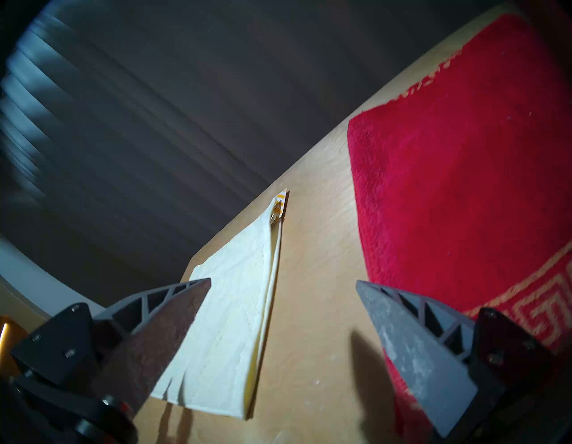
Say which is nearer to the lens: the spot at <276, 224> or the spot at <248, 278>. The spot at <248, 278>
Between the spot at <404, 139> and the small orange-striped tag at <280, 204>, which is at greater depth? The small orange-striped tag at <280, 204>
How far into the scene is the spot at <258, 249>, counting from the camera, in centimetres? Approx. 33.1 cm
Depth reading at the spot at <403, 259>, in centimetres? Approx. 14.9 cm
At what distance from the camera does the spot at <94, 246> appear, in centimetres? Approx. 172.6 cm
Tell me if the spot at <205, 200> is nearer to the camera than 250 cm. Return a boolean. True
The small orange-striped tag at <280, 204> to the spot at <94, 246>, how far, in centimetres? Approx. 217.4 cm
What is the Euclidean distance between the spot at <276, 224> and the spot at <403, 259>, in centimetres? Approx. 22.8 cm
